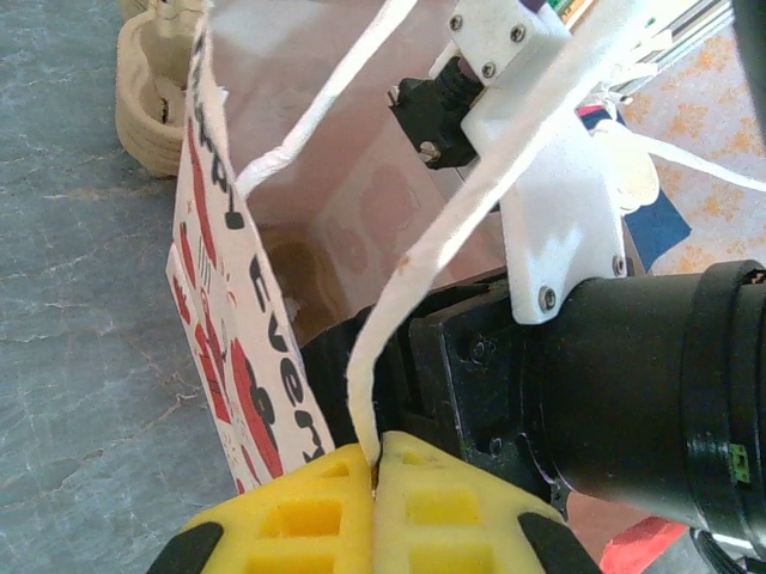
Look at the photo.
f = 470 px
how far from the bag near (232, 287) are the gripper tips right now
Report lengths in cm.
7.2 cm

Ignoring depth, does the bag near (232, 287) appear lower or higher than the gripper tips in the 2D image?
higher

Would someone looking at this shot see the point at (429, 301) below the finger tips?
no

